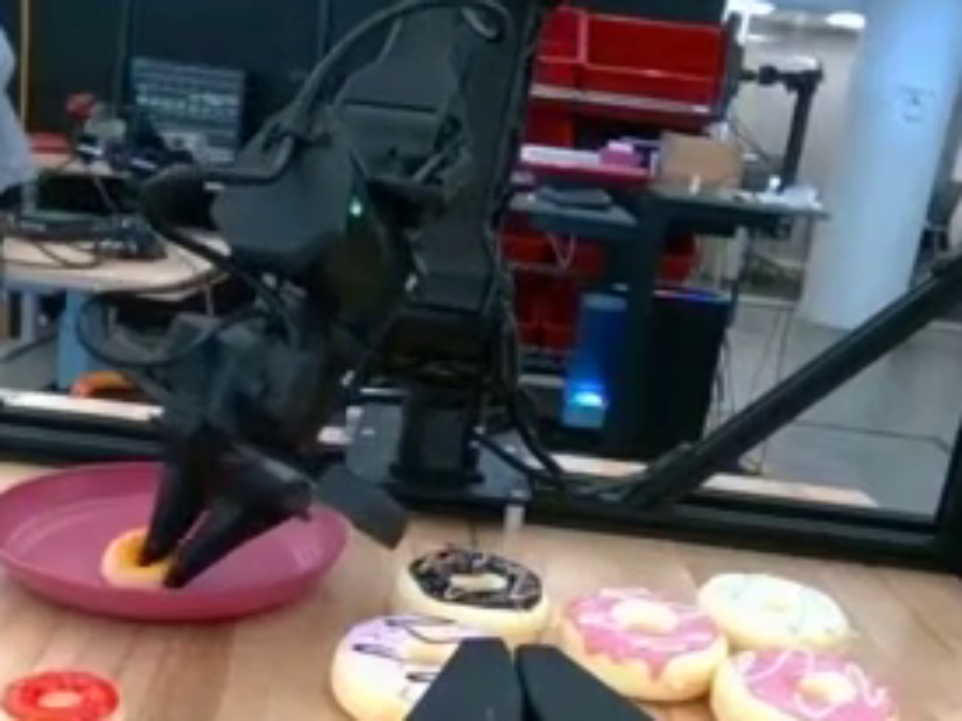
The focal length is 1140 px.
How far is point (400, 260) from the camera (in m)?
0.557
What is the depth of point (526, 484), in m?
0.782
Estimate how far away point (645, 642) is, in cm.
54.4
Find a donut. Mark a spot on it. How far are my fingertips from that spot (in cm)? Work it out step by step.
Where the fingertips would meet: at (517, 707), depth ≈ 11.0 cm
Donut: at (802, 708), depth ≈ 49.1 cm
Forward = object depth − fingertip depth = 49.1 − 11.0 = 38.1 cm
Right of the fingertips ≈ 16.0 cm
Down from the fingertips ≈ 6.7 cm
Total distance = √(forward² + right² + down²) = √(38.1² + 16.0² + 6.7²) = 41.9 cm
